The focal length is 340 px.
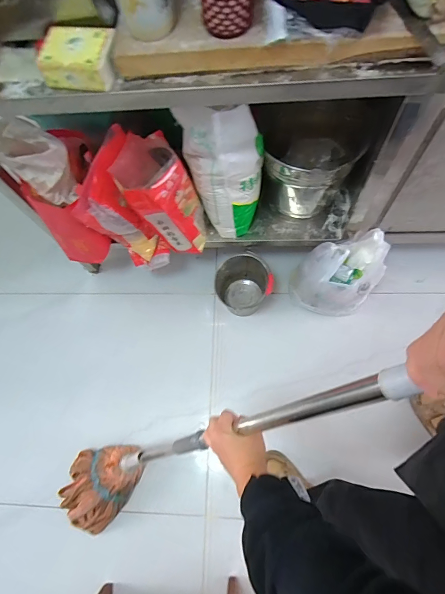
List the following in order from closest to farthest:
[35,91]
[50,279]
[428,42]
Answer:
[428,42] → [35,91] → [50,279]

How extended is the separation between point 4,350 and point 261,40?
137.9cm

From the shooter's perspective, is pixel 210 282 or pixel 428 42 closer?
pixel 428 42

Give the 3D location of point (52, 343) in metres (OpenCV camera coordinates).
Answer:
(-0.705, 0.194, 1.401)

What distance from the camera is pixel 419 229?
1123mm

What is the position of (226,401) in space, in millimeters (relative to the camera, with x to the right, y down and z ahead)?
(14, 373, 1214)

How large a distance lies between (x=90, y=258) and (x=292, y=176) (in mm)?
690

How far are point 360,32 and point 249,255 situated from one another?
71.5cm

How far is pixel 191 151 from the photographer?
0.866 metres

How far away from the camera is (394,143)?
31.40 inches

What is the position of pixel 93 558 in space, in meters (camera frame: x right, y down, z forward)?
(-0.413, 0.833, 1.080)

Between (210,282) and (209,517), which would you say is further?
(210,282)

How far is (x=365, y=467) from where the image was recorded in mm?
1097

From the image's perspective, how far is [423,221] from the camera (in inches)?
42.72

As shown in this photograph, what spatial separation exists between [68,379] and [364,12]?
144.5 centimetres

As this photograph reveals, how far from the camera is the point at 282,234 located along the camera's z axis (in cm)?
113.8

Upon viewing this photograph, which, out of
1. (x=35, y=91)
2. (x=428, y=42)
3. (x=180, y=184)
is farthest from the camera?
(x=180, y=184)

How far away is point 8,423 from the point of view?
1.270 meters

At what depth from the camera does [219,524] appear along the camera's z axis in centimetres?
108.5

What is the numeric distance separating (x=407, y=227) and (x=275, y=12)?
82.5 centimetres

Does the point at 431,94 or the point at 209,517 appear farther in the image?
the point at 209,517

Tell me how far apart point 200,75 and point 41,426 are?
4.273 ft

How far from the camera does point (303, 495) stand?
1.512ft
